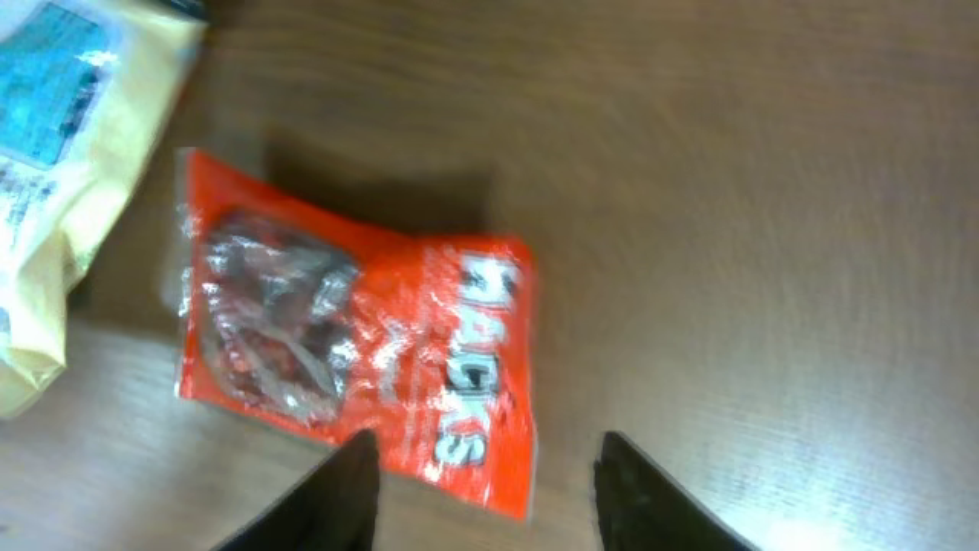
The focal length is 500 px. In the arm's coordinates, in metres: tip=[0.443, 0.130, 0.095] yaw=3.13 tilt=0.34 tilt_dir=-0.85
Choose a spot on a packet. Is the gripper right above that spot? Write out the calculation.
Packet: at (97, 55)
Spot straight below the gripper: (547, 320)
Gap right in the picture ≈ -0.167 m
Gap up in the picture ≈ 0.099 m
Picture right, in the arm's axes = (cos(yaw), sin(yaw)) = (cos(3.13), sin(3.13)) = (-1.000, 0.012)
Picture up, in the arm's axes = (-sin(yaw), cos(yaw)) = (-0.012, -1.000)
Move = gap right · picture right + gap up · picture up = -0.167 · (-1.000, 0.012) + 0.099 · (-0.012, -1.000) = (0.166, -0.101) m
Goal = tip + move = (0.443, 0.130) + (0.166, -0.101) = (0.609, 0.029) m
Length of the move = √(0.166² + (-0.101)²) = 0.194 m
Lined up (within 0.02 m)? 0.194 ≥ 0.02, so no
